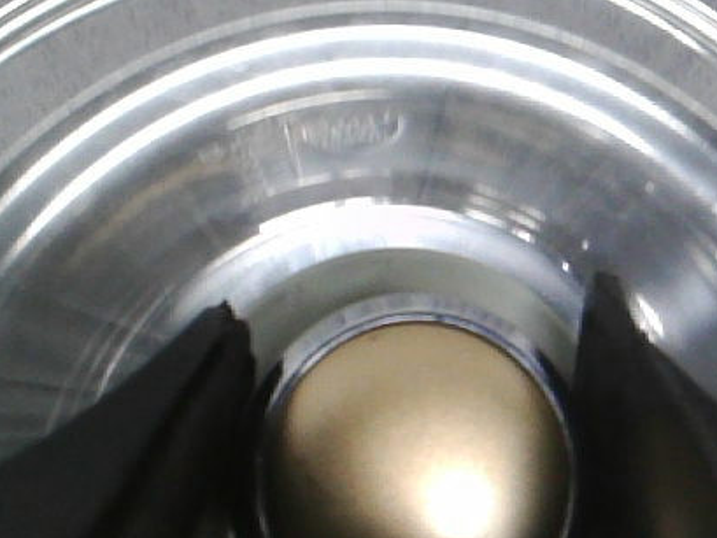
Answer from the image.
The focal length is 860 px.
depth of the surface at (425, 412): 0.108 m
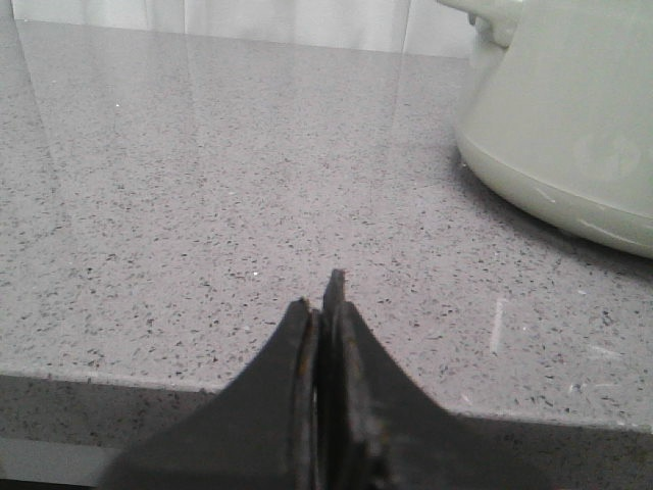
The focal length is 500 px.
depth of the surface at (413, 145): 0.411 m
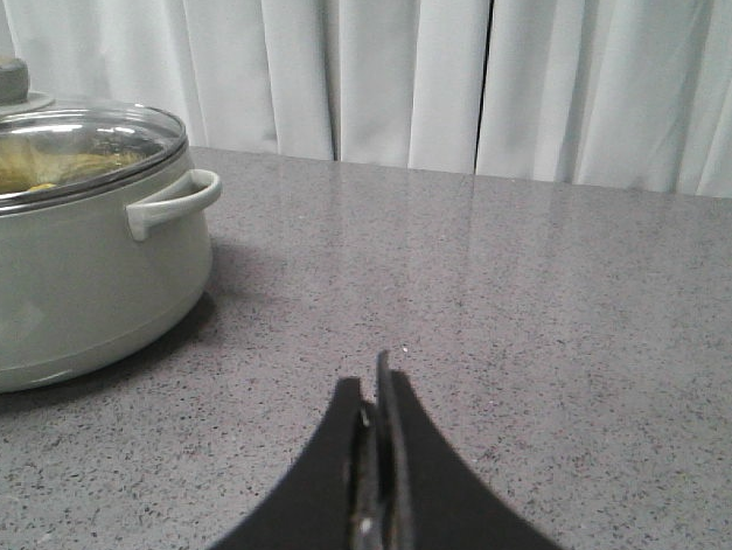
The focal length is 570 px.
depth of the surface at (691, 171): 0.693 m
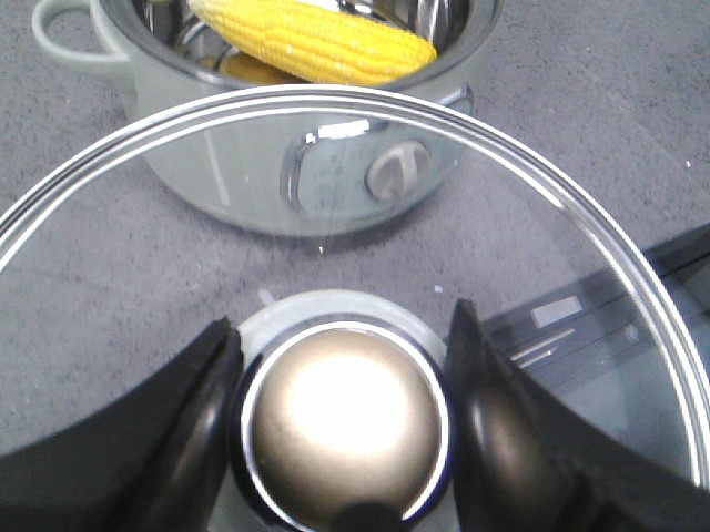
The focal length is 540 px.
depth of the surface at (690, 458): 0.164 m
